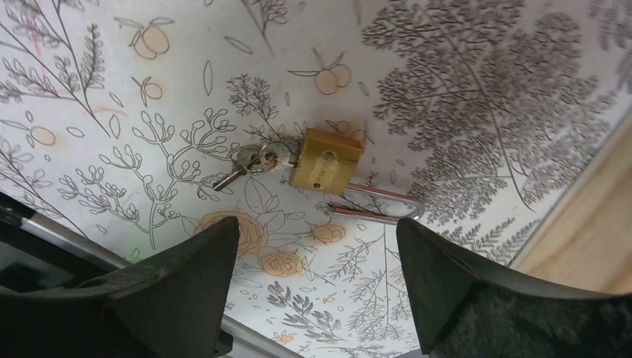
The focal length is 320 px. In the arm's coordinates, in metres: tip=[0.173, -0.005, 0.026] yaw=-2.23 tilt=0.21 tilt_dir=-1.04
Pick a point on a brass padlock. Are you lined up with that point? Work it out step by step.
Brass padlock: at (326, 161)
Where the gripper would land: (313, 188)
Gap right in the image ≈ 0.005 m
Gap up in the image ≈ 0.024 m
Image right, in the arm's axes = (cos(yaw), sin(yaw)) = (cos(-2.23), sin(-2.23)) = (-0.612, -0.790)
Image up, in the arm's axes = (-sin(yaw), cos(yaw)) = (0.790, -0.612)
Move = gap right · image right + gap up · image up = 0.005 · (-0.612, -0.790) + 0.024 · (0.790, -0.612) = (0.016, -0.019) m
New position = tip + move = (0.173, -0.005) + (0.016, -0.019) = (0.189, -0.024) m
Distance to move = √(0.016² + (-0.019)²) = 0.025 m
Lined up (within 0.02 m)? 0.025 ≥ 0.02, so no
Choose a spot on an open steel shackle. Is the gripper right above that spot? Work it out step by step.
Open steel shackle: at (380, 203)
Where the gripper would land: (313, 188)
Gap right in the image ≈ 0.037 m
Gap up in the image ≈ -0.015 m
Image right, in the arm's axes = (cos(yaw), sin(yaw)) = (cos(-2.23), sin(-2.23)) = (-0.612, -0.790)
Image up, in the arm's axes = (-sin(yaw), cos(yaw)) = (0.790, -0.612)
Move = gap right · image right + gap up · image up = 0.037 · (-0.612, -0.790) + (-0.015) · (0.790, -0.612) = (-0.034, -0.020) m
New position = tip + move = (0.173, -0.005) + (-0.034, -0.020) = (0.139, -0.025) m
Distance to move = √((-0.034)² + (-0.020)²) = 0.039 m
Lined up (within 0.02 m)? 0.039 ≥ 0.02, so no
